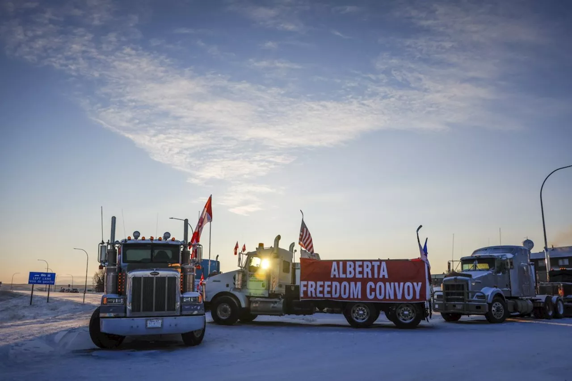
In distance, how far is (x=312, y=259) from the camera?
23.6 metres

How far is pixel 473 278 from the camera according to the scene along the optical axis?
2442cm

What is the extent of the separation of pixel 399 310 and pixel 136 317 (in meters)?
11.3

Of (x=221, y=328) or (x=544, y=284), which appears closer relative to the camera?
(x=221, y=328)

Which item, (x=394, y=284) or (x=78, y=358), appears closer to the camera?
(x=78, y=358)

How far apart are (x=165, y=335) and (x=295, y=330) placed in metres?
5.12

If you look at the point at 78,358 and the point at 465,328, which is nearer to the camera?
the point at 78,358

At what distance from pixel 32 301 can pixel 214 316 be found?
35.8 meters

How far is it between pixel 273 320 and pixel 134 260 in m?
12.0

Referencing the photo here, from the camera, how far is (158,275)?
1460cm

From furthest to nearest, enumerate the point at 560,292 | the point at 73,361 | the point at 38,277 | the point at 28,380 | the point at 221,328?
the point at 38,277
the point at 560,292
the point at 221,328
the point at 73,361
the point at 28,380

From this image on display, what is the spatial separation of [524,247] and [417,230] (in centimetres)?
752

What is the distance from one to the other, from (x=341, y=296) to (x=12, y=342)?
40.3 ft

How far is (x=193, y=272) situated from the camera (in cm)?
1612

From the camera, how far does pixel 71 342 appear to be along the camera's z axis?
1557 centimetres

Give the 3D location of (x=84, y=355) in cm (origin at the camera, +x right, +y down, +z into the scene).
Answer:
(-493, 405, 1328)

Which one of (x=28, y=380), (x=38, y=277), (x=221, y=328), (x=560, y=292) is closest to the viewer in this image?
(x=28, y=380)

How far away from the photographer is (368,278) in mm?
22094

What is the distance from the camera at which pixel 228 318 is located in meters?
22.5

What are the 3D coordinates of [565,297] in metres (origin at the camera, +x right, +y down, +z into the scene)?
(15.48, 5.95, 30.08)

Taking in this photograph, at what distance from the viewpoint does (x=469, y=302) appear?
78.0 ft

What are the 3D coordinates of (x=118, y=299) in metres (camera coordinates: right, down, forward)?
(-4.42, 2.89, 14.30)

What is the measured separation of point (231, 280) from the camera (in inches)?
903
